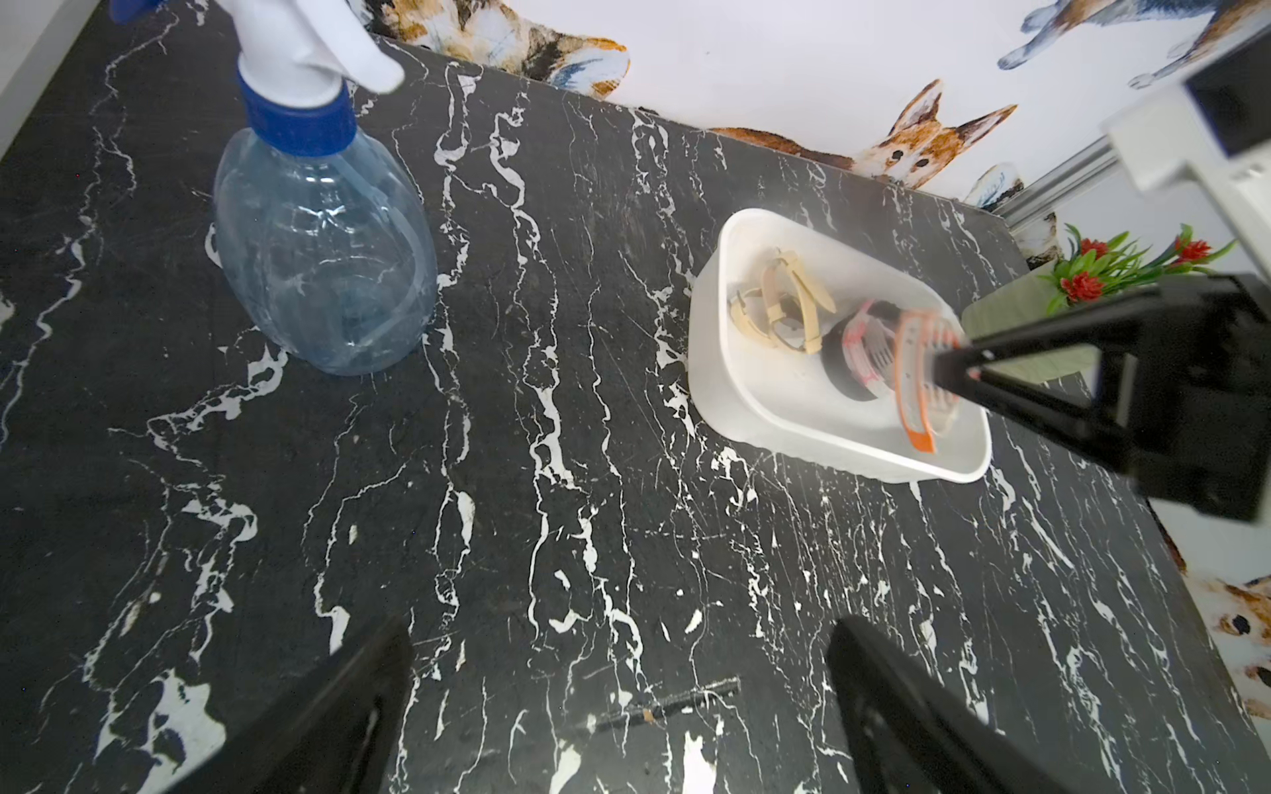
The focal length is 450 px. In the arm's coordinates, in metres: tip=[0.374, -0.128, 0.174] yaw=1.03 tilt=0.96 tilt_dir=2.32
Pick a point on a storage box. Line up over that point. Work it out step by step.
Storage box: at (702, 343)
Spot straight below the gripper: (506, 621)
Gap right in the picture ≈ 0.109 m
Gap up in the picture ≈ 0.159 m
Picture right, in the arm's axes = (cos(yaw), sin(yaw)) = (cos(1.03), sin(1.03)) = (0.515, 0.857)
Picture up, in the arm's axes = (-sin(yaw), cos(yaw)) = (-0.857, 0.515)
Move = gap right × picture right + gap up × picture up = 0.109 × (0.515, 0.857) + 0.159 × (-0.857, 0.515) = (-0.080, 0.175) m
Target = tip + move = (0.374, -0.128) + (-0.080, 0.175) = (0.294, 0.047) m
Length of the move = √((-0.080)² + 0.175²) = 0.192 m
Lined up already (within 0.02 m)? 0.192 ≥ 0.02, so no
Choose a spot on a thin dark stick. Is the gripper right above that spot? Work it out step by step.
Thin dark stick: at (674, 701)
Spot straight below the gripper: (506, 621)
Gap right in the picture ≈ 0.098 m
Gap up in the picture ≈ -0.039 m
Picture right, in the arm's axes = (cos(yaw), sin(yaw)) = (cos(1.03), sin(1.03)) = (0.515, 0.857)
Picture up, in the arm's axes = (-sin(yaw), cos(yaw)) = (-0.857, 0.515)
Move = gap right × picture right + gap up × picture up = 0.098 × (0.515, 0.857) + (-0.039) × (-0.857, 0.515) = (0.084, 0.064) m
Target = tip + move = (0.374, -0.128) + (0.084, 0.064) = (0.458, -0.064) m
Length of the move = √(0.084² + 0.064²) = 0.106 m
Lined up (within 0.02 m)? 0.106 ≥ 0.02, so no
